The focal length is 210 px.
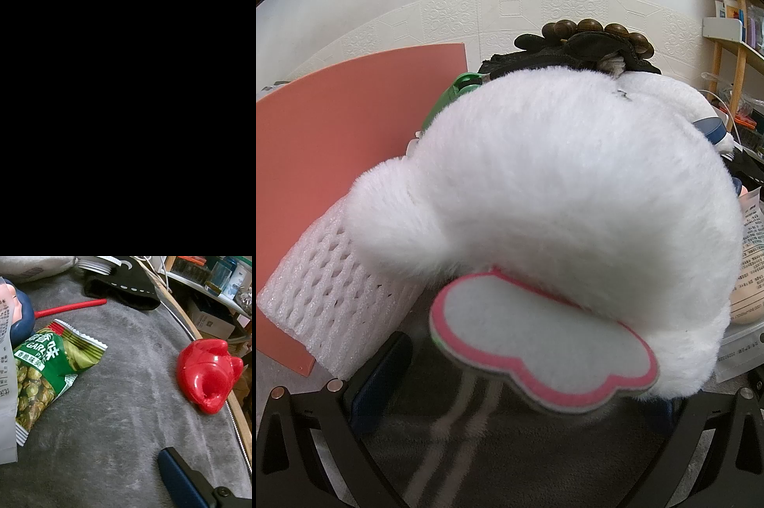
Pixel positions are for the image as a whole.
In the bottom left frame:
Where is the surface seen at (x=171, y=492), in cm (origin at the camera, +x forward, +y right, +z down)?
(10.7, 3.0, 6.3)

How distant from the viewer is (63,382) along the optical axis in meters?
0.128

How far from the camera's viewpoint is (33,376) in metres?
0.108

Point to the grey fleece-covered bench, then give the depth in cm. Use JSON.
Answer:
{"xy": [105, 465], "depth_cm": 11.4}

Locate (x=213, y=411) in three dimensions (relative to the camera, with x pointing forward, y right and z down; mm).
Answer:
(179, 84, 26)

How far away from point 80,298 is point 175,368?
5.43 inches

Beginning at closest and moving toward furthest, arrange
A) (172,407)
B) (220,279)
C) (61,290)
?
(172,407) < (61,290) < (220,279)

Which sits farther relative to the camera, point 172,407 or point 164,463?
point 172,407

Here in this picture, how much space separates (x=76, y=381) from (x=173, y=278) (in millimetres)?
689

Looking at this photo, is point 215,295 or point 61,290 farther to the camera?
point 215,295

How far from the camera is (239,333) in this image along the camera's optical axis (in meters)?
0.951

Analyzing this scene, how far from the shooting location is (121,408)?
14.7 cm

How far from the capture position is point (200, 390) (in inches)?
7.10

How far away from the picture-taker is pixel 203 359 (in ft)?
0.605

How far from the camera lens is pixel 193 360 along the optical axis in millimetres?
188

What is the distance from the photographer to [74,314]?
0.203 meters

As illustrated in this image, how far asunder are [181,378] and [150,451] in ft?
0.264

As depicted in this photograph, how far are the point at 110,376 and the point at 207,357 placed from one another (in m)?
0.095
